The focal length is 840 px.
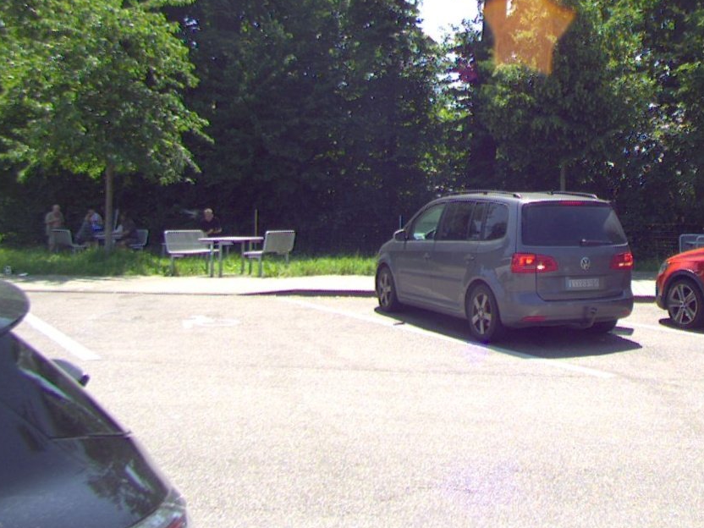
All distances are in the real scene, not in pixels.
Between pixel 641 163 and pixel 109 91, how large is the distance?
15079 millimetres

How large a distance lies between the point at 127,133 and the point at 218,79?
403 inches

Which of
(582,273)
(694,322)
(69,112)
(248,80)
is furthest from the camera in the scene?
(248,80)

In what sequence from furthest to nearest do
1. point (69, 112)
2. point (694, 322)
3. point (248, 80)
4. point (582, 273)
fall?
point (248, 80)
point (69, 112)
point (694, 322)
point (582, 273)

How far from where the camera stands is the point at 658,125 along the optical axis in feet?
78.2

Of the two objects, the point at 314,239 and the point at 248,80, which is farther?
the point at 314,239

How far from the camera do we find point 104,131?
18.3 meters

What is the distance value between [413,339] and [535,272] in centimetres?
151

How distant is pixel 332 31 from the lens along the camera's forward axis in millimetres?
28095

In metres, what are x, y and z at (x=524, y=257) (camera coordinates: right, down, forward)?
(1.83, -0.06, 8.79)

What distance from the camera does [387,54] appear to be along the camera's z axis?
2604 cm

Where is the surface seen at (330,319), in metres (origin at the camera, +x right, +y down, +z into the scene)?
(-0.25, 0.66, 10.70)

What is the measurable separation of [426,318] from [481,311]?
5.56ft

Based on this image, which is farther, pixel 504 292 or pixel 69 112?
pixel 69 112

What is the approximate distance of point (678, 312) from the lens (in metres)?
10.1

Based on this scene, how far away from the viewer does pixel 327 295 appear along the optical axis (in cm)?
1333

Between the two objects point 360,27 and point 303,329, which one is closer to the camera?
point 303,329

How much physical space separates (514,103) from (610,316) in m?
9.62

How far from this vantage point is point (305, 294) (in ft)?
44.3

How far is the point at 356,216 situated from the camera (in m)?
29.7

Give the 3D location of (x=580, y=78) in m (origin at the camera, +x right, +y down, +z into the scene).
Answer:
(4.85, -3.77, 17.15)

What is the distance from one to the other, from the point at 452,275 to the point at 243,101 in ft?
57.1

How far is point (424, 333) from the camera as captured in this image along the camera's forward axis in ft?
31.4
